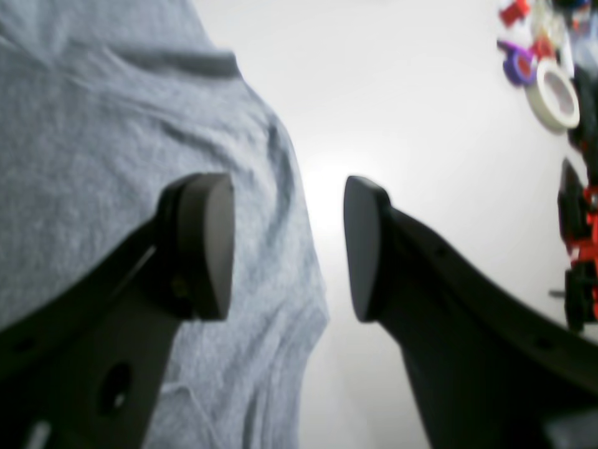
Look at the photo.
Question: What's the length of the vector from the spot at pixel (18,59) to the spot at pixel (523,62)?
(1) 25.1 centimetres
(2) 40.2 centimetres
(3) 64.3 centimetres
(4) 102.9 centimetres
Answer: (3) 64.3 centimetres

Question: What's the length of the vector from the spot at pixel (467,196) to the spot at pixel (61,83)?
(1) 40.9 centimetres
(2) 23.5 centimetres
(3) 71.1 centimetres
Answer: (1) 40.9 centimetres

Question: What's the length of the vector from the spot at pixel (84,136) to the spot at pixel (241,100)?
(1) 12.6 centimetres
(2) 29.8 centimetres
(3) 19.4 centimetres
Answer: (1) 12.6 centimetres

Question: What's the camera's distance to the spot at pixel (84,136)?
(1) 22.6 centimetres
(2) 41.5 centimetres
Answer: (1) 22.6 centimetres

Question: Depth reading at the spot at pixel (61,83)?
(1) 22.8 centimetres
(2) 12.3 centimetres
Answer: (1) 22.8 centimetres

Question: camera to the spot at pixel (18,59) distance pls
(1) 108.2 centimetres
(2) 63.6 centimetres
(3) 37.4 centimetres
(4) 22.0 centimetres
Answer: (4) 22.0 centimetres

